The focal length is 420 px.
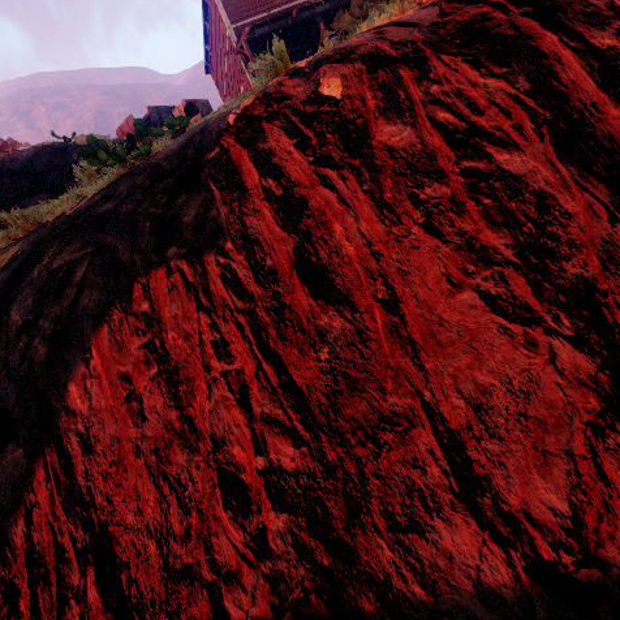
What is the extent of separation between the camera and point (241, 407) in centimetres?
225

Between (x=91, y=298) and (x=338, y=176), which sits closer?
(x=338, y=176)

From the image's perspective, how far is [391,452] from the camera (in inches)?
78.0

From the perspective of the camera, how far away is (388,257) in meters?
2.20

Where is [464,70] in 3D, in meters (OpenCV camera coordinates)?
(0.84, -1.31, 2.31)

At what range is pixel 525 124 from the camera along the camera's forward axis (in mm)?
2107

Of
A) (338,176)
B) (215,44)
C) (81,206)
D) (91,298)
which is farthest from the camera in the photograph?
(215,44)

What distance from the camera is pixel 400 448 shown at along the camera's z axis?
1.98 meters

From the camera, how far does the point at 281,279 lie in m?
2.36

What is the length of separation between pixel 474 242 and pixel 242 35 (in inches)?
680

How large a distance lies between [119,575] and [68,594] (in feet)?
1.34

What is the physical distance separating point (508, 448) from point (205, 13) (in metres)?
22.9

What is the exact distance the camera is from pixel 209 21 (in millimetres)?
19278

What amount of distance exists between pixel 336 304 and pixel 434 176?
84 centimetres

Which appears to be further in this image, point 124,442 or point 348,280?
point 124,442

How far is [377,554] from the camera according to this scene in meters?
1.87

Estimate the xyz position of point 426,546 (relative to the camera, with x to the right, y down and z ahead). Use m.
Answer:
(0.49, 1.00, 1.84)

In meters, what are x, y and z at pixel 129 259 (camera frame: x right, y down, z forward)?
(-1.27, -0.35, 2.83)

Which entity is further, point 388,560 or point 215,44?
point 215,44

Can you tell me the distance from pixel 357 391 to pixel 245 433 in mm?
639

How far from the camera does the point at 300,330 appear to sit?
2.25 metres

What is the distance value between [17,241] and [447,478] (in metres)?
5.86

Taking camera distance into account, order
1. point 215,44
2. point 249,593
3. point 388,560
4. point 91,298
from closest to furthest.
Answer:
point 388,560 < point 249,593 < point 91,298 < point 215,44
